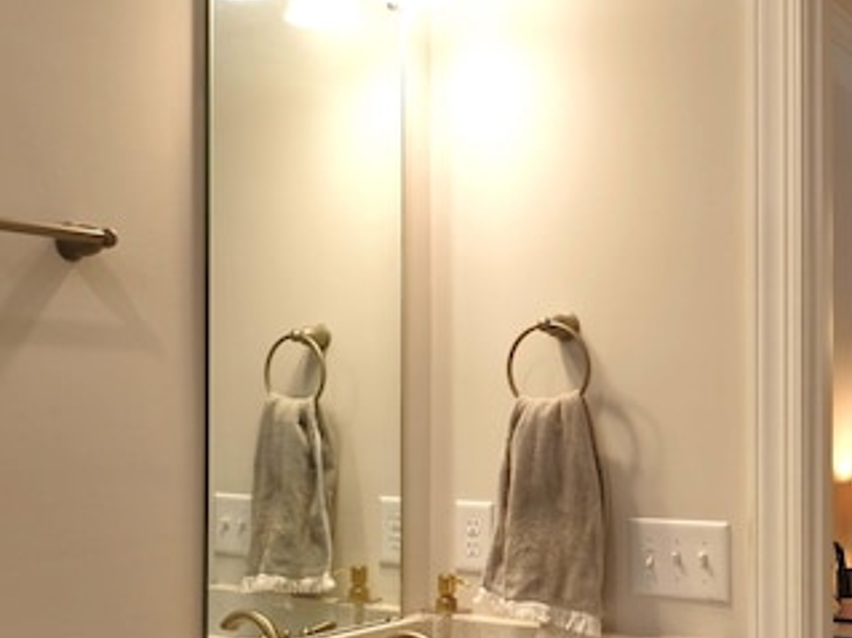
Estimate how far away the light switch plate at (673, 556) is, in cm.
189.2
